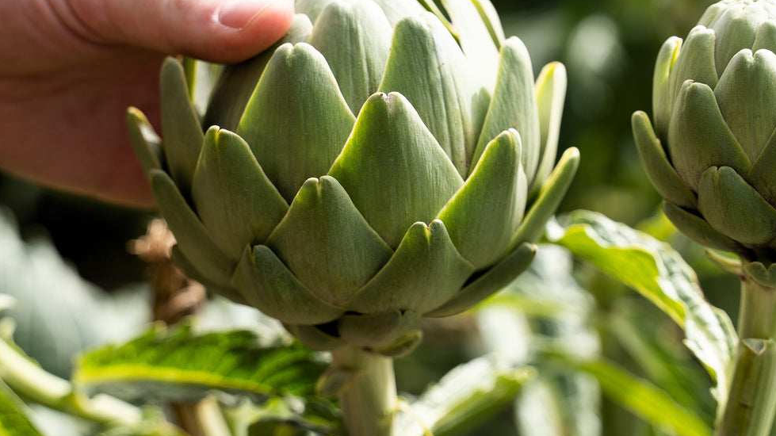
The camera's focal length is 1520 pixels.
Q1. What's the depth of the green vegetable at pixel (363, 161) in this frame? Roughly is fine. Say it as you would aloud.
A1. Thirty-nine centimetres

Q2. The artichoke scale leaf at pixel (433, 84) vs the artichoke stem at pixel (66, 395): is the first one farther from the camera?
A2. No

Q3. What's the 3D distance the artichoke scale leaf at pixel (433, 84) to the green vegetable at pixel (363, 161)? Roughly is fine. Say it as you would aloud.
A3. Three centimetres

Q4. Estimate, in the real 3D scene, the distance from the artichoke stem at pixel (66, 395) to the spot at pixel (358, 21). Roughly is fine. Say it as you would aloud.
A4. Nineteen centimetres

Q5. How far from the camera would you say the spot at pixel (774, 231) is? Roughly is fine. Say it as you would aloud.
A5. Thirty-eight centimetres

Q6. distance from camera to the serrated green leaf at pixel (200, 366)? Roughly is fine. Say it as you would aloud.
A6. Forty-nine centimetres

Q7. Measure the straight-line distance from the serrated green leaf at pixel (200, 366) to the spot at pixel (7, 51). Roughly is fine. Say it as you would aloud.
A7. Thirteen centimetres

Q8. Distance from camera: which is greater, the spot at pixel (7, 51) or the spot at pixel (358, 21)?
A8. The spot at pixel (7, 51)

